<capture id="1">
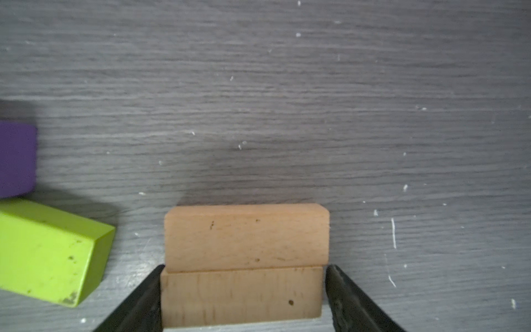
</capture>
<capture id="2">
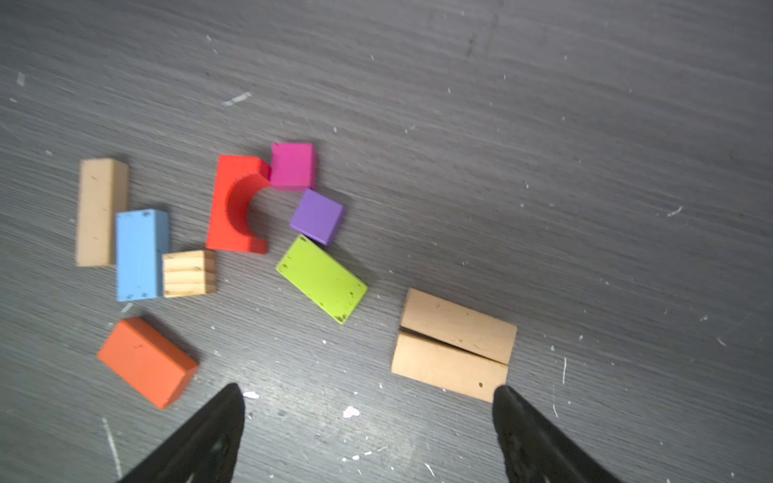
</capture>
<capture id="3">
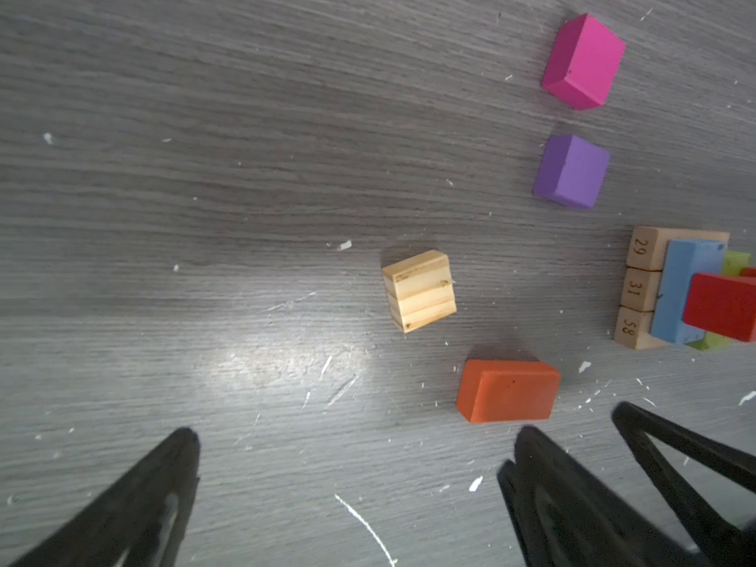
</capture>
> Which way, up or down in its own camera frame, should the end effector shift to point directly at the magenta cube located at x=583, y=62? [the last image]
Up.
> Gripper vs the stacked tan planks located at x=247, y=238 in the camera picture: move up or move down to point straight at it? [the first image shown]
Up.
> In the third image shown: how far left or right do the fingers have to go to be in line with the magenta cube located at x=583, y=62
Right by 0.115 metres.
